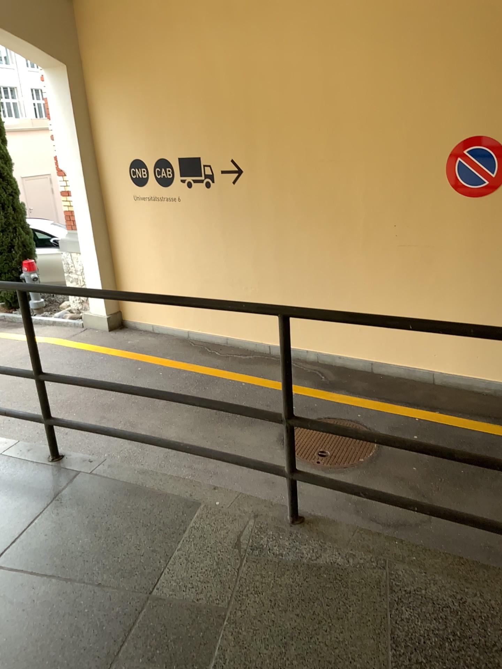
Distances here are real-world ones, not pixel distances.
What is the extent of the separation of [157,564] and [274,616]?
20.1 inches

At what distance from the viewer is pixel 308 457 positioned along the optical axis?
4359 mm

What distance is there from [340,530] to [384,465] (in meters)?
2.01

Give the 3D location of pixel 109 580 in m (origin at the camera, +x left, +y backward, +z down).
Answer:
(0.52, -2.06, 0.93)

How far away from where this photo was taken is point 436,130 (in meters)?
4.87

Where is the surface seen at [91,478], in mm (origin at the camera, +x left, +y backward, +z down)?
(765, -2689, 730)

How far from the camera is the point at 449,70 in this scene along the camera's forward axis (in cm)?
459

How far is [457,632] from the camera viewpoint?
69.4 inches

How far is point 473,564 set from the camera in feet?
6.70

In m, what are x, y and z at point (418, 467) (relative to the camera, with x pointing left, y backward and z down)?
(-1.21, -4.00, 1.01)

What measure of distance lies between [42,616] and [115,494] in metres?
0.68

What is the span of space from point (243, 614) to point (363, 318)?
1.10 meters

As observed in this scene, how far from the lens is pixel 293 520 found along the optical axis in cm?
230

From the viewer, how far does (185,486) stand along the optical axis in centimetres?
261

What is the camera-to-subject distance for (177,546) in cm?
221

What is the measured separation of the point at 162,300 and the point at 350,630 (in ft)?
4.47

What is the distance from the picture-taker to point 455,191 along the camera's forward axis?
15.8ft
